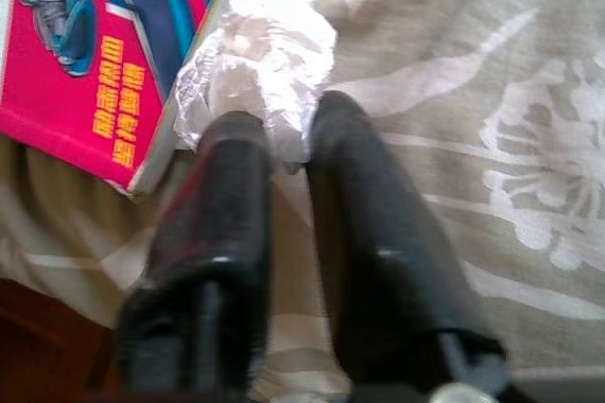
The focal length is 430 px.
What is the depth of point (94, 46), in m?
0.132
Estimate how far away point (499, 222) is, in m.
0.108
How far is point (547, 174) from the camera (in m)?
0.104
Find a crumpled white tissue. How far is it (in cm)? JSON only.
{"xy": [255, 64], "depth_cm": 10.6}
